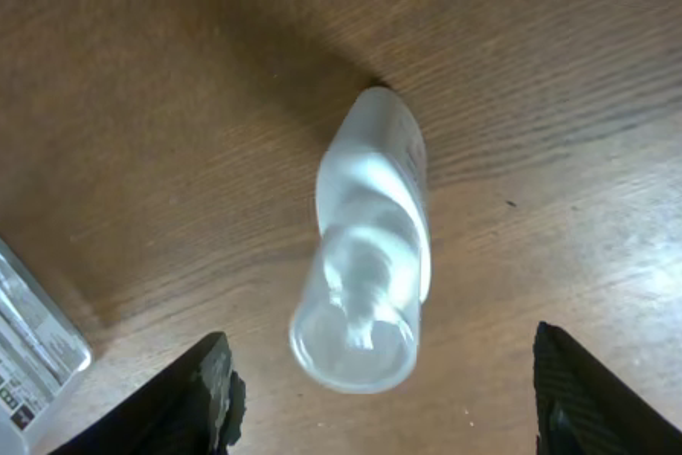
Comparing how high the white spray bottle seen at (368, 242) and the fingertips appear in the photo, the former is higher.
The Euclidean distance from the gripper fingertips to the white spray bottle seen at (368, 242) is 4.1 centimetres.
